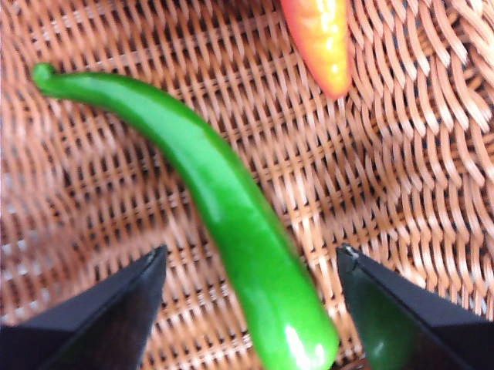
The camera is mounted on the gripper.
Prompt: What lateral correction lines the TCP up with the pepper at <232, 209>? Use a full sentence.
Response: Taken left-right from the claw, the pepper at <232, 209> is located 0.7 centimeters left.

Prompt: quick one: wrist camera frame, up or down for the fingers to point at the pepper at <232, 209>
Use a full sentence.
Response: In the gripper's camera frame, the direction toward the pepper at <232, 209> is up.

